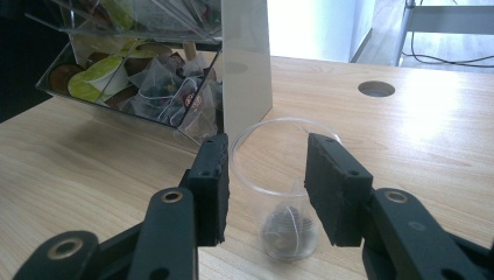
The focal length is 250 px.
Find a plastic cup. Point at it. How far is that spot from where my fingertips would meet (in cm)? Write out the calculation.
Where the fingertips would meet: at (266, 154), depth ≈ 11.2 cm
Plastic cup: at (261, 172), depth ≈ 26.9 cm
Forward = object depth - fingertip depth = 26.9 - 11.2 = 15.7 cm
Right of the fingertips ≈ 0.7 cm
Down from the fingertips ≈ 2.8 cm
Total distance = √(forward² + right² + down²) = √(15.7² + 0.7² + 2.8²) = 16.0 cm
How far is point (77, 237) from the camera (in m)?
0.06
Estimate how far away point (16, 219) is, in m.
0.26
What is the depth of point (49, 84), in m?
0.34
